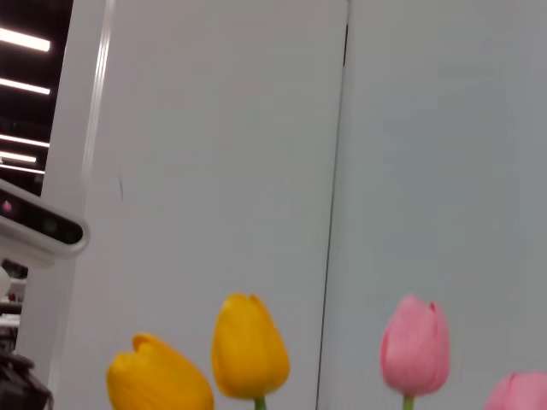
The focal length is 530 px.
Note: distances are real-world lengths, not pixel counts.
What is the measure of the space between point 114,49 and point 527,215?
1.913 feet

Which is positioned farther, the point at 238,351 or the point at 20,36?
the point at 20,36

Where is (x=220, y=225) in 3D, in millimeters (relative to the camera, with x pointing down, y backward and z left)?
(38, -783, 57)

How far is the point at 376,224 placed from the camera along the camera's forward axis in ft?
2.777

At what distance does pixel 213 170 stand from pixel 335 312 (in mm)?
300

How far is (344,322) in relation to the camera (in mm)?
836

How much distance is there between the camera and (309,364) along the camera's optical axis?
2.753ft

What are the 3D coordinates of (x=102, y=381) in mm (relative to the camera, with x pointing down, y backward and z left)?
(235, -694, 204)

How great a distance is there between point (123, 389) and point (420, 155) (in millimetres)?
671

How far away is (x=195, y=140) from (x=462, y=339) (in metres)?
0.454

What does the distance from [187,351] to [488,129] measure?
515 millimetres

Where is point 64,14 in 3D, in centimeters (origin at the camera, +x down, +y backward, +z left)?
(-164.9, -475.8, 173.1)

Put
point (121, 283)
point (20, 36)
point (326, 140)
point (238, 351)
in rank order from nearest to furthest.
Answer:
point (238, 351)
point (121, 283)
point (326, 140)
point (20, 36)

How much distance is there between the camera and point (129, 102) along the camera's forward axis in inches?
29.13

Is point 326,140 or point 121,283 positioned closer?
point 121,283

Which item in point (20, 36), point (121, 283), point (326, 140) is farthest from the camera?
point (20, 36)

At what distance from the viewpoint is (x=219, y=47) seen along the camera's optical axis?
810 mm

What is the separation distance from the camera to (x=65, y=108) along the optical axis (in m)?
1.101

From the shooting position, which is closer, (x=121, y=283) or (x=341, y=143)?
(x=121, y=283)

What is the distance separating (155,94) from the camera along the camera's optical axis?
2.487 ft

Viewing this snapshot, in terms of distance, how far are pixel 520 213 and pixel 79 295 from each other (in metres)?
0.565

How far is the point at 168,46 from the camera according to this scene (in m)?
0.774

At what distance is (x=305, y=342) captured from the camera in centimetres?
83.6
